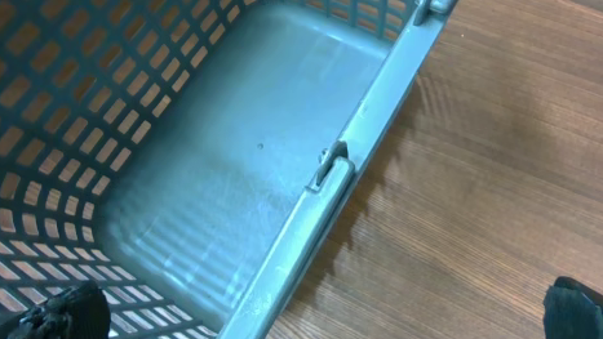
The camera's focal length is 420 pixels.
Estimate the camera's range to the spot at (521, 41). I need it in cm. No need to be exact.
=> Roughly 49 cm from the viewpoint.
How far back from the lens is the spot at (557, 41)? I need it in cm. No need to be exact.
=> It's about 49 cm away.
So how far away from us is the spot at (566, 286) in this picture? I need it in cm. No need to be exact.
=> About 9 cm.
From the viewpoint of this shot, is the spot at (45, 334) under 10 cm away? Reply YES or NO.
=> YES.
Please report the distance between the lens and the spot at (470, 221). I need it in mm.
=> 434 mm, roughly.
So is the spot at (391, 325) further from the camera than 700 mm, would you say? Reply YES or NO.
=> NO.
